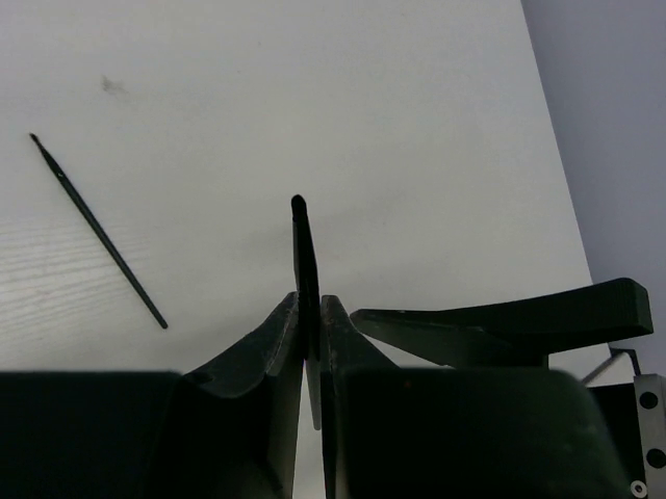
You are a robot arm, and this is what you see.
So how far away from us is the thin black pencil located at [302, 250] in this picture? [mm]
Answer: Roughly 134 millimeters from the viewpoint.
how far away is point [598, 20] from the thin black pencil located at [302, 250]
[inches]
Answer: Straight line: 28.1 inches.
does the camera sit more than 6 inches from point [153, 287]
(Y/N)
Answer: Y
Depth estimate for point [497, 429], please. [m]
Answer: Close to 0.031 meters.
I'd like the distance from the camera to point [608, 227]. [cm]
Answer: Around 65.0 centimeters.
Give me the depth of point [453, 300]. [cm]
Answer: Depth: 46.4 centimeters.
